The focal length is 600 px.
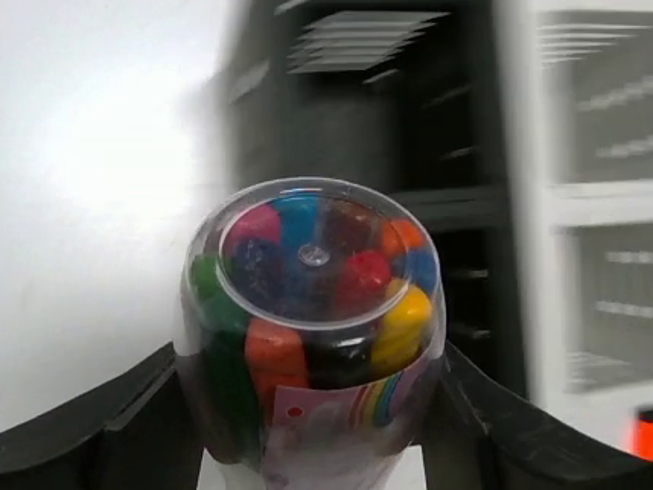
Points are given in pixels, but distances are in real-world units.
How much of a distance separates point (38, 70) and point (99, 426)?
0.298 meters

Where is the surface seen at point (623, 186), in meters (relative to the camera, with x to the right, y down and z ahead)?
(0.132, -0.026, 0.265)

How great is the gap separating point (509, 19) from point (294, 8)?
92mm

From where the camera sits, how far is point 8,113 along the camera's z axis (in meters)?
0.324

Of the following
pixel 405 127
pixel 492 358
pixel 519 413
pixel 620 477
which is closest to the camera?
pixel 620 477

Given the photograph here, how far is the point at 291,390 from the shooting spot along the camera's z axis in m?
0.096

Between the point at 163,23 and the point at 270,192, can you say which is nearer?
the point at 270,192

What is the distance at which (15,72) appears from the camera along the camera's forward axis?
0.326 m

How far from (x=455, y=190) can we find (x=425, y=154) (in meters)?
0.064

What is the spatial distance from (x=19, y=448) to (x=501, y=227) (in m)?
0.213

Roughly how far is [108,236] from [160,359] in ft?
0.775

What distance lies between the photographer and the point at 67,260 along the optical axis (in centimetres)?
33.0

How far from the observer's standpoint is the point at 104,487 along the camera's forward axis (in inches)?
3.08

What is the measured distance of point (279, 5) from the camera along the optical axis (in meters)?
0.229

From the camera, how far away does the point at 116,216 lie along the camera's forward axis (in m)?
0.337

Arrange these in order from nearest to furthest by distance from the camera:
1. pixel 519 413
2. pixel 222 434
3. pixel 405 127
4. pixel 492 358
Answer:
pixel 519 413
pixel 222 434
pixel 492 358
pixel 405 127

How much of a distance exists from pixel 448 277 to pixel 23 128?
0.783 ft

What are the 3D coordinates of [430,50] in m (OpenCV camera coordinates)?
(0.048, -0.089, 0.279)

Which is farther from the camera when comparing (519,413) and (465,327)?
(465,327)

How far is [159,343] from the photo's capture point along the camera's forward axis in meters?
0.341

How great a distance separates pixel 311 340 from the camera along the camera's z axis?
93 millimetres

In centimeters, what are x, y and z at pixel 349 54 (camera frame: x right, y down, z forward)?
(1.1, -9.1, 28.9)

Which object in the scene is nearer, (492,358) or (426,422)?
(426,422)
